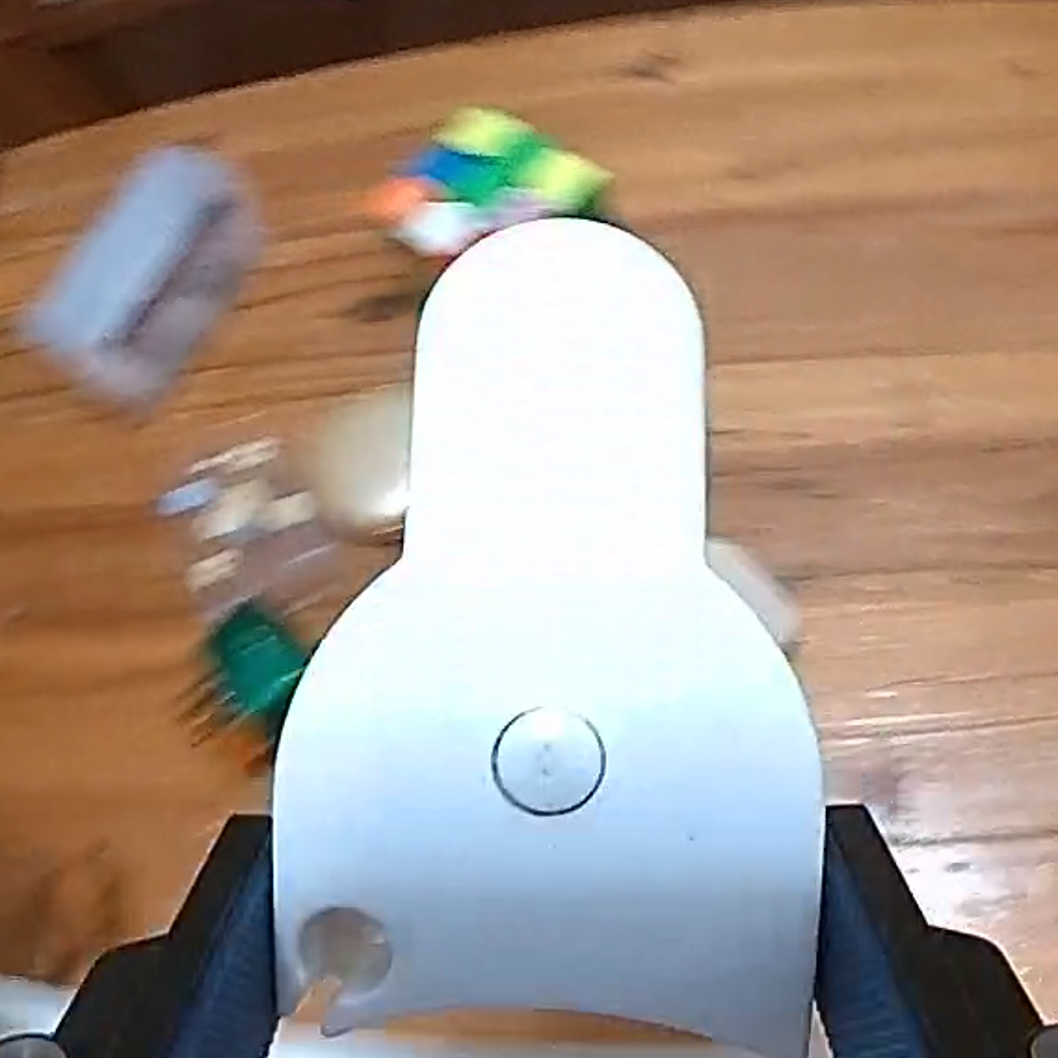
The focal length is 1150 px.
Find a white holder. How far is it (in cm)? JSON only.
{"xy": [549, 757], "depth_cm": 10.0}
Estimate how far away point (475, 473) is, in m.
0.106
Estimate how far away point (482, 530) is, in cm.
10.5
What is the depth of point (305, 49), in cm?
106.4
